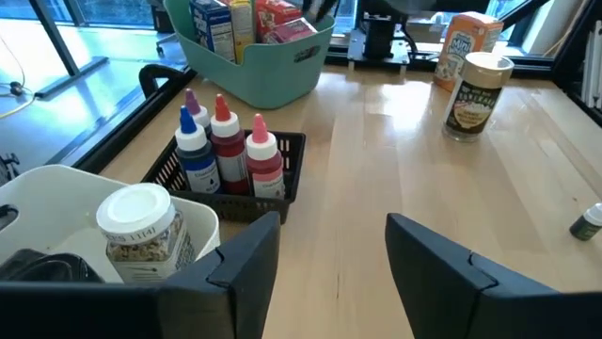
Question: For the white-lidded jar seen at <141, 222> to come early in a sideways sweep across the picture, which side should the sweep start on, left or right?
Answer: Left.

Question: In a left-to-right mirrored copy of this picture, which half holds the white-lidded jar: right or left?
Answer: Right.

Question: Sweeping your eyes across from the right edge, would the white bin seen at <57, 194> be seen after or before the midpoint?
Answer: After.

